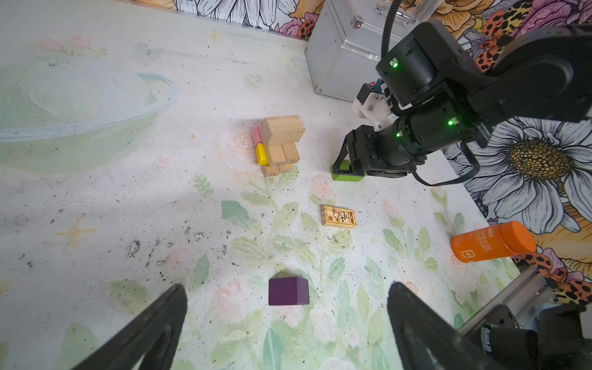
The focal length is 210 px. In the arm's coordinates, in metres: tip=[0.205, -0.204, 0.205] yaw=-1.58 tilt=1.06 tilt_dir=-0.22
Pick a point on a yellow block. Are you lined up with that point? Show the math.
Yellow block: pixel (262, 157)
Going straight down, the gripper lands at: (227, 310)
Error right in the image ~ 0.020 m
Error up in the image ~ 0.193 m
Image right, in the arm's axes = (cos(yaw), sin(yaw)) = (cos(-1.58), sin(-1.58)) = (-0.009, -1.000)
Image up, in the arm's axes = (-sin(yaw), cos(yaw)) = (1.000, -0.009)
Move = error right * image right + error up * image up = 0.020 * (-0.009, -1.000) + 0.193 * (1.000, -0.009) = (0.193, -0.022) m
New position = tip + move = (0.205, -0.204) + (0.193, -0.022) = (0.398, -0.226) m
Distance to move = sqrt(0.193**2 + (-0.022)**2) = 0.194 m
Lined up (within 0.02 m)? 0.194 >= 0.02, so no
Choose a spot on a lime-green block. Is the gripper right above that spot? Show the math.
Lime-green block: pixel (338, 178)
Going straight down, the gripper lands at: (227, 310)
Error right in the image ~ 0.173 m
Error up in the image ~ 0.203 m
Image right, in the arm's axes = (cos(yaw), sin(yaw)) = (cos(-1.58), sin(-1.58)) = (-0.009, -1.000)
Image up, in the arm's axes = (-sin(yaw), cos(yaw)) = (1.000, -0.009)
Move = error right * image right + error up * image up = 0.173 * (-0.009, -1.000) + 0.203 * (1.000, -0.009) = (0.201, -0.175) m
New position = tip + move = (0.205, -0.204) + (0.201, -0.175) = (0.406, -0.379) m
Distance to move = sqrt(0.201**2 + (-0.175)**2) = 0.267 m
Lined up (within 0.02 m)? 0.267 >= 0.02, so no
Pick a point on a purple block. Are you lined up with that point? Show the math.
Purple block: pixel (288, 289)
Going straight down, the gripper lands at: (227, 310)
Error right in the image ~ 0.070 m
Error up in the image ~ 0.021 m
Image right, in the arm's axes = (cos(yaw), sin(yaw)) = (cos(-1.58), sin(-1.58)) = (-0.009, -1.000)
Image up, in the arm's axes = (-sin(yaw), cos(yaw)) = (1.000, -0.009)
Move = error right * image right + error up * image up = 0.070 * (-0.009, -1.000) + 0.021 * (1.000, -0.009) = (0.020, -0.070) m
New position = tip + move = (0.205, -0.204) + (0.020, -0.070) = (0.225, -0.274) m
Distance to move = sqrt(0.020**2 + (-0.070)**2) = 0.073 m
Lined up (within 0.02 m)? 0.073 >= 0.02, so no
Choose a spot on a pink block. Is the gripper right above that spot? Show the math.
Pink block: pixel (256, 135)
Going straight down, the gripper lands at: (227, 310)
Error right in the image ~ 0.007 m
Error up in the image ~ 0.230 m
Image right, in the arm's axes = (cos(yaw), sin(yaw)) = (cos(-1.58), sin(-1.58)) = (-0.009, -1.000)
Image up, in the arm's axes = (-sin(yaw), cos(yaw)) = (1.000, -0.009)
Move = error right * image right + error up * image up = 0.007 * (-0.009, -1.000) + 0.230 * (1.000, -0.009) = (0.230, -0.009) m
New position = tip + move = (0.205, -0.204) + (0.230, -0.009) = (0.435, -0.213) m
Distance to move = sqrt(0.230**2 + (-0.009)**2) = 0.230 m
Lined up (within 0.02 m)? 0.230 >= 0.02, so no
